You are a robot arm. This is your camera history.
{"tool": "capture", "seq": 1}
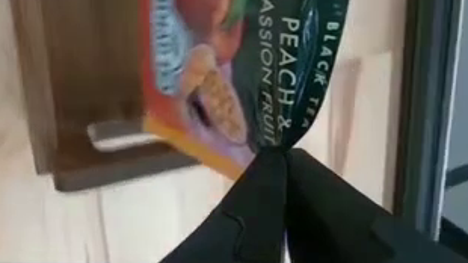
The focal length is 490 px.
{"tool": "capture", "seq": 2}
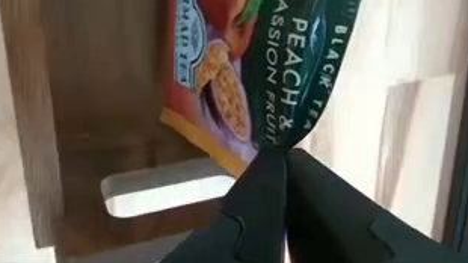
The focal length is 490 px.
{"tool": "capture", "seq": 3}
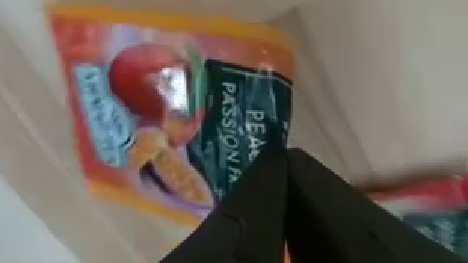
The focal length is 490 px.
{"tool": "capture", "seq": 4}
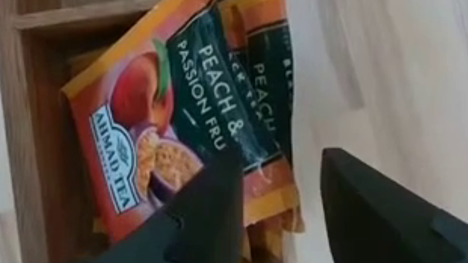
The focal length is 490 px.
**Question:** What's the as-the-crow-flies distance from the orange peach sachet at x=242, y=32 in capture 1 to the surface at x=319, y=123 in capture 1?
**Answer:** The distance separating the orange peach sachet at x=242, y=32 in capture 1 and the surface at x=319, y=123 in capture 1 is roughly 0.164 m.

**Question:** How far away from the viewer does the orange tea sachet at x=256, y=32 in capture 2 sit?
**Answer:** The range from the camera to the orange tea sachet at x=256, y=32 in capture 2 is 0.107 m.

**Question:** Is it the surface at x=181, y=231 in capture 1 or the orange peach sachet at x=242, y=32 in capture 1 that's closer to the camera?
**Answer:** Of the orange peach sachet at x=242, y=32 in capture 1 and the surface at x=181, y=231 in capture 1, the one nearer the lens is the orange peach sachet at x=242, y=32 in capture 1.

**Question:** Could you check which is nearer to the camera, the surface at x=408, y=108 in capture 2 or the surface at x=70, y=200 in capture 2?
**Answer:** When the surface at x=408, y=108 in capture 2 and the surface at x=70, y=200 in capture 2 are compared by distance to the camera, the closer is the surface at x=70, y=200 in capture 2.

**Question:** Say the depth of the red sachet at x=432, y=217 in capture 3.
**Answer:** The distance between the lens and the red sachet at x=432, y=217 in capture 3 is 0.161 m.

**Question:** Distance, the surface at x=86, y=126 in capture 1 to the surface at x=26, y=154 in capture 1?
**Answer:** Taking depth into account, the surface at x=86, y=126 in capture 1 and the surface at x=26, y=154 in capture 1 are 0.050 m apart.

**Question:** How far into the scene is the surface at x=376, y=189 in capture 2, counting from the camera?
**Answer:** The surface at x=376, y=189 in capture 2 appears at a camera distance of 0.242 m.

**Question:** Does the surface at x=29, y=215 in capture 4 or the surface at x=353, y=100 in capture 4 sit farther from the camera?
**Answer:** As for the surface at x=29, y=215 in capture 4 and the surface at x=353, y=100 in capture 4, the farther away is the surface at x=353, y=100 in capture 4.

